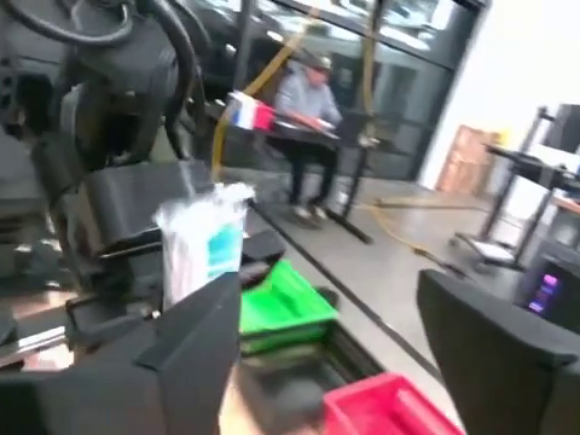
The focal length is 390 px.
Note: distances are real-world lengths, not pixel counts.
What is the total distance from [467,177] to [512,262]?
7.293 ft

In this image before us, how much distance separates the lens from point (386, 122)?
479.9 centimetres

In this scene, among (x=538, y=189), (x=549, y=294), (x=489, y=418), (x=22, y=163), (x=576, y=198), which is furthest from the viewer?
(x=538, y=189)

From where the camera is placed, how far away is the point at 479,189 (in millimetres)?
5257

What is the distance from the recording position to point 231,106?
7.753 feet

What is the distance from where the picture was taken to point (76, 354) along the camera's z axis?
18.2cm

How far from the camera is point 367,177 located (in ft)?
16.616

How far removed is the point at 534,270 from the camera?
2.662 meters

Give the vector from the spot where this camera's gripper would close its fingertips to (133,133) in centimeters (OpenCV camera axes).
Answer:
(-9.8, -6.4, 10.4)

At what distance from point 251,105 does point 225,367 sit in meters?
2.401

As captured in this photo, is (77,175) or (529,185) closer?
(77,175)

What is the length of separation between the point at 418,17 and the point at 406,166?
1821 millimetres

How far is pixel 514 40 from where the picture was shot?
4.486 meters

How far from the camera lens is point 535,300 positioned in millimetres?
2557

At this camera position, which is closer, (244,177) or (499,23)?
(244,177)

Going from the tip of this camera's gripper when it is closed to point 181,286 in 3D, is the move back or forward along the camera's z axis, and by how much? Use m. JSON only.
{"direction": "forward", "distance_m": 0.052}

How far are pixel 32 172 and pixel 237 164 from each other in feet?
10.945

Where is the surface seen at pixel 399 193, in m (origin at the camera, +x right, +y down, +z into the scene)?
(1.395, -0.299, 4.948)

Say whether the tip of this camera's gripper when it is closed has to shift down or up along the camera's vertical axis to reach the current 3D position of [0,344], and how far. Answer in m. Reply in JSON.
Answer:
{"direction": "down", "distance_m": 0.037}

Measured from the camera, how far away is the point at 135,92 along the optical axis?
19.7 centimetres

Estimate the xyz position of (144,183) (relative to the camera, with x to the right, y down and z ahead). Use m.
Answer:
(-0.065, -0.015, 0.176)

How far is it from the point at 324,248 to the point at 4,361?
287.8 centimetres

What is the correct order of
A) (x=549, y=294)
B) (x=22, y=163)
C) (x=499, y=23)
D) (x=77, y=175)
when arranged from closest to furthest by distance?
(x=77, y=175)
(x=22, y=163)
(x=549, y=294)
(x=499, y=23)

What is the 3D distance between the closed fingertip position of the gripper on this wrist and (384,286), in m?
2.680

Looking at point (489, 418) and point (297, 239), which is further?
point (297, 239)

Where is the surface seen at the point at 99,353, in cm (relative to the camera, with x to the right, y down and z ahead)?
(-3.1, 2.2, 6.4)

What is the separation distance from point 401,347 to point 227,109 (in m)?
1.700
